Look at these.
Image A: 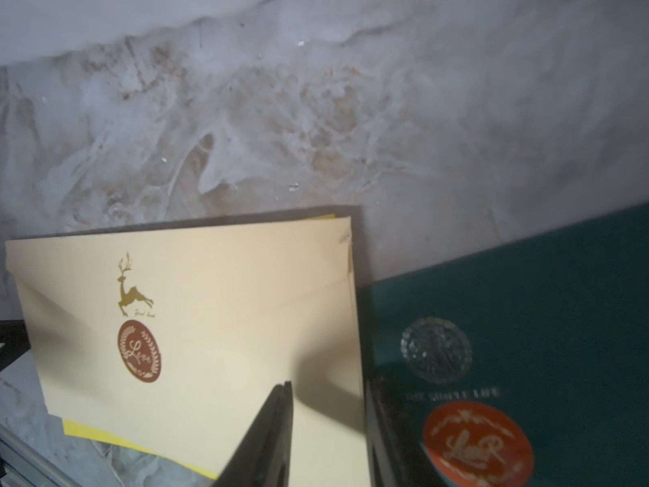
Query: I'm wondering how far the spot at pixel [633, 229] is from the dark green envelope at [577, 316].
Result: 2.2 centimetres
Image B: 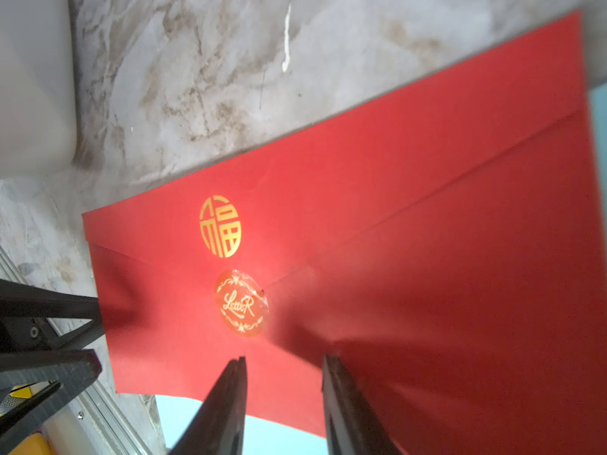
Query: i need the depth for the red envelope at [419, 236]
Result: 7.3 centimetres
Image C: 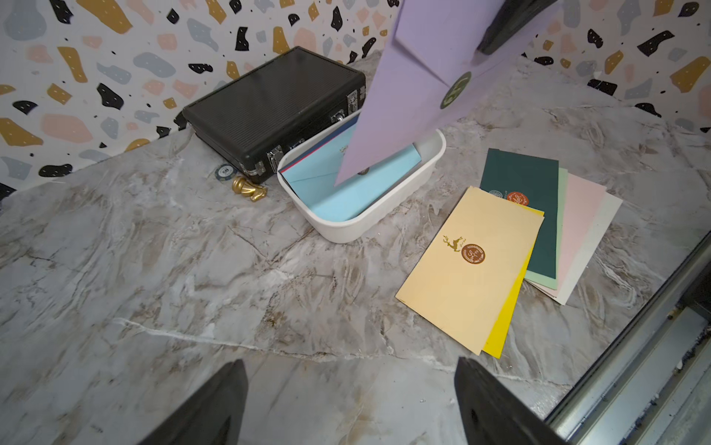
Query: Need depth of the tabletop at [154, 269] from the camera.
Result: 35.0 centimetres
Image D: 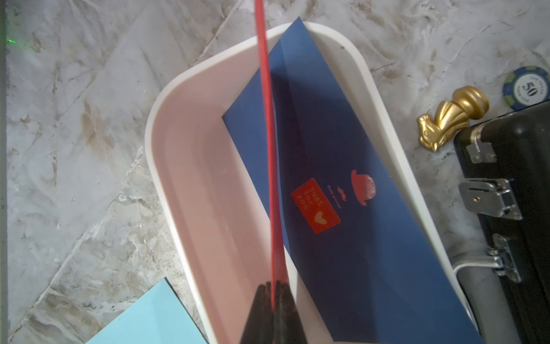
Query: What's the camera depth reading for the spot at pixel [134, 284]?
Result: 22.4 centimetres
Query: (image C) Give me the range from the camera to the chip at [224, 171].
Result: 44.1 centimetres
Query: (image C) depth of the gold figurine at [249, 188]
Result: 40.5 centimetres
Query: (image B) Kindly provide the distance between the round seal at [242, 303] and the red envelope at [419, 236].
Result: 7.7 centimetres
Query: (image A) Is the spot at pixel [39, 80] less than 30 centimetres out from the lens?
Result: Yes
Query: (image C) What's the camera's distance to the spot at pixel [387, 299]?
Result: 31.9 centimetres
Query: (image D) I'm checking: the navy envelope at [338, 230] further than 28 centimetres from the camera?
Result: No
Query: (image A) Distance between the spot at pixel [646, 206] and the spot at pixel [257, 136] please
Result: 10.4 centimetres
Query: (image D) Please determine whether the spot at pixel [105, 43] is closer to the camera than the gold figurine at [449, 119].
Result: No
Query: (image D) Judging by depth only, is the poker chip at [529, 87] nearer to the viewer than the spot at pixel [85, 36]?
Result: Yes
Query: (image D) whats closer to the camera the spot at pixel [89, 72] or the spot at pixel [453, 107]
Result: The spot at pixel [453, 107]
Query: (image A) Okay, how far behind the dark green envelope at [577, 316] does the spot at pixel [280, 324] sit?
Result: 2.8 centimetres
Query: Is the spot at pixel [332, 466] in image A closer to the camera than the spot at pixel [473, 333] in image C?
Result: Yes
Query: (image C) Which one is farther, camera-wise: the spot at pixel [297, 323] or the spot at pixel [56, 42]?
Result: The spot at pixel [56, 42]
